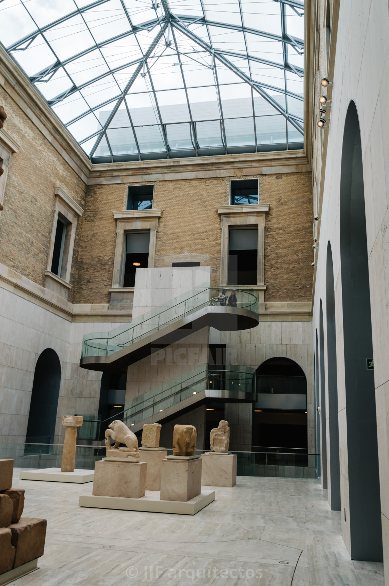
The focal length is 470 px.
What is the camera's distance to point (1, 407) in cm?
2034

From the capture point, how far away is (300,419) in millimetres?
27953

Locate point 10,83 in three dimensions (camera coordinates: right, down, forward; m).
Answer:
(-8.21, -9.34, 21.09)

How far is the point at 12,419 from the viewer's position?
2102 cm

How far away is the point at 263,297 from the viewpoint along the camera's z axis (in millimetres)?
25266

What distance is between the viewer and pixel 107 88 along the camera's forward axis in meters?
25.9

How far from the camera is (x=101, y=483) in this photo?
10500mm

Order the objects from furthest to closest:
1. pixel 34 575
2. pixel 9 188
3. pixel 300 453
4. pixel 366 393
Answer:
1. pixel 9 188
2. pixel 300 453
3. pixel 366 393
4. pixel 34 575

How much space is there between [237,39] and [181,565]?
2326 cm

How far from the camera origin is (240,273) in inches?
1178

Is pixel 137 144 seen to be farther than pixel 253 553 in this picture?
Yes

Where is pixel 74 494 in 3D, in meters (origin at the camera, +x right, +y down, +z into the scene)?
(-3.04, 5.09, 11.91)

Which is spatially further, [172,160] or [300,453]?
[172,160]

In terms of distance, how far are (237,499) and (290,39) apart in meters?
19.4

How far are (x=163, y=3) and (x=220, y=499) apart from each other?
2168cm

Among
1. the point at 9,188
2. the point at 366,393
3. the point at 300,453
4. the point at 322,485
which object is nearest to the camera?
the point at 366,393

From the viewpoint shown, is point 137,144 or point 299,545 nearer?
point 299,545

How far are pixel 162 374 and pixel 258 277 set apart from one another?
7.52 m

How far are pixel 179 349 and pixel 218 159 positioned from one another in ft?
39.4

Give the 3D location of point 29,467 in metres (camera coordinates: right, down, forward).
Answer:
(-6.05, 6.38, 17.30)

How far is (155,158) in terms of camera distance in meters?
29.0

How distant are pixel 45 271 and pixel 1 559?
2029 centimetres

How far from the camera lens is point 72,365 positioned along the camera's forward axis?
1024 inches
